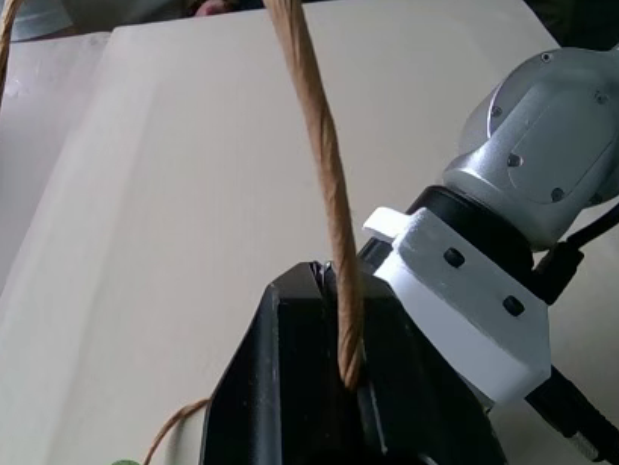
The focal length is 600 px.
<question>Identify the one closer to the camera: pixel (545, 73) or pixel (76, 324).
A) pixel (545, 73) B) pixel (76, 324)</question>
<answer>A</answer>
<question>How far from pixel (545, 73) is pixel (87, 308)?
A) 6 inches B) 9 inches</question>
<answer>B</answer>
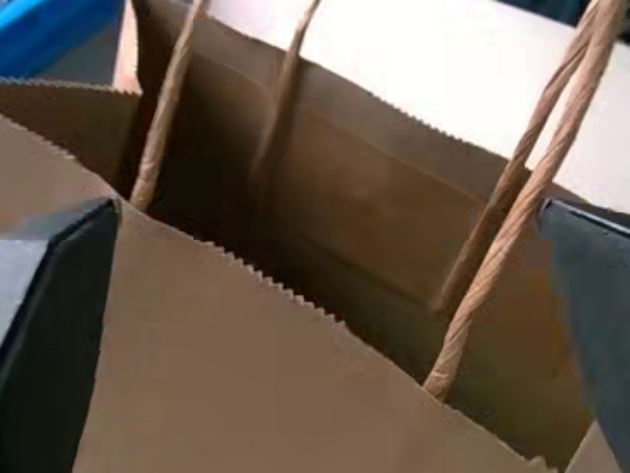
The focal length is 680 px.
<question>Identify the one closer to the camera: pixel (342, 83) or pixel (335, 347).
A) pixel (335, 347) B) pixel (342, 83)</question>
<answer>A</answer>
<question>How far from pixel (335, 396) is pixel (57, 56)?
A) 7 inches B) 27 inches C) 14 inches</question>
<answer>C</answer>
